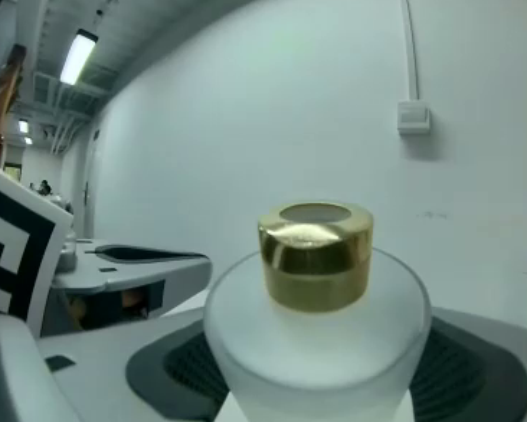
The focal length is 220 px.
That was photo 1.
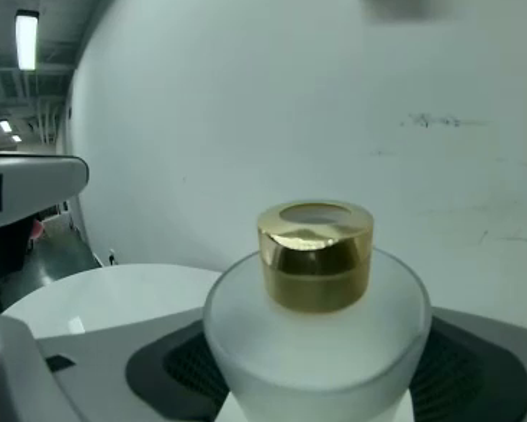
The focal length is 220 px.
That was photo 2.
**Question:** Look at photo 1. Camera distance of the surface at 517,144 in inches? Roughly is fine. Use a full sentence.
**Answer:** Measured from the camera, the surface at 517,144 is 12 inches away.

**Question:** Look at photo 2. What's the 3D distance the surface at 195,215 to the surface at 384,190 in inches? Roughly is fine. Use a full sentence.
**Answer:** distance from the surface at 195,215 to the surface at 384,190 is roughly 19 inches

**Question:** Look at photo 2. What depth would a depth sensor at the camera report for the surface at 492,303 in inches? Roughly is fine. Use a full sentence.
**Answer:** The estimated depth of the surface at 492,303 from the camera is 8 inches.

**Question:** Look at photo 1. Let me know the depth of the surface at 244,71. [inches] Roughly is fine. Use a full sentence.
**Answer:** Relative to the camera, the surface at 244,71 sits at a depth of 36 inches.

